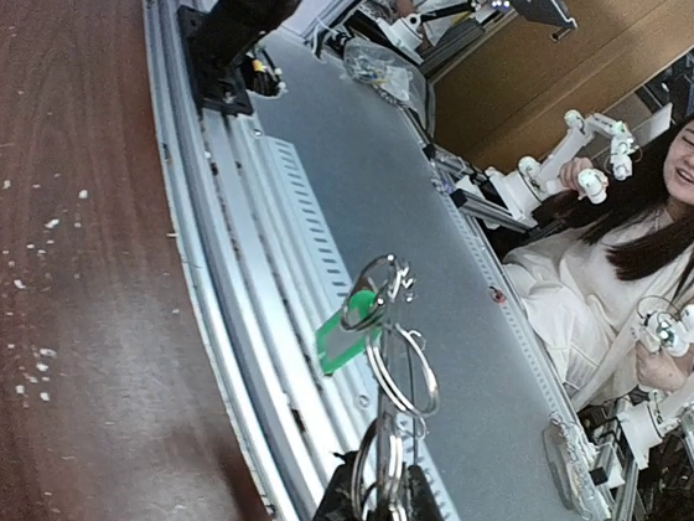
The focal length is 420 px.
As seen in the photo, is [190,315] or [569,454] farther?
[569,454]

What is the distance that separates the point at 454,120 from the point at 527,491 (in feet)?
8.336

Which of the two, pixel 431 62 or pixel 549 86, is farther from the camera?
pixel 431 62

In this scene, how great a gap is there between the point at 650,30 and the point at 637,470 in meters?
2.408

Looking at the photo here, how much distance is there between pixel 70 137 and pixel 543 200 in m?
0.963

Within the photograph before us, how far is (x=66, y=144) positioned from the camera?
0.787 feet

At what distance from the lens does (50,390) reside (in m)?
0.164

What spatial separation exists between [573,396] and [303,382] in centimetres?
72.5

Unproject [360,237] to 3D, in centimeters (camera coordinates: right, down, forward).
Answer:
(1.4, -2.4, 43.7)

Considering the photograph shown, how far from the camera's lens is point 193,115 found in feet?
1.164

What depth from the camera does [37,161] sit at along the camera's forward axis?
8.56 inches

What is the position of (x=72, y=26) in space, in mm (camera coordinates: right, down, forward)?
(-261, -218, 293)

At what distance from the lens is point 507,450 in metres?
0.408

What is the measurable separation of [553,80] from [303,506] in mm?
2629

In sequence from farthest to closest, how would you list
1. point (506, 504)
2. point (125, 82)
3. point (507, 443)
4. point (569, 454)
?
point (569, 454) → point (507, 443) → point (506, 504) → point (125, 82)

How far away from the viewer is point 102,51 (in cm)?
30.8

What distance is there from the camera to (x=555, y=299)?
2.296 feet

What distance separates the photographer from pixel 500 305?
621 mm

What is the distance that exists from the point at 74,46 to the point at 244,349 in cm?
30.4

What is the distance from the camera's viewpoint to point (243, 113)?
406 millimetres

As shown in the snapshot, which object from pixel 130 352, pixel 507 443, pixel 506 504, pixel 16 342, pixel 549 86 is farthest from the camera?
pixel 549 86

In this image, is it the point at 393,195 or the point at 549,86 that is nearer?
the point at 393,195

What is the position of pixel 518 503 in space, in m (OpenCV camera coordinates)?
(0.180, 0.259, 0.366)
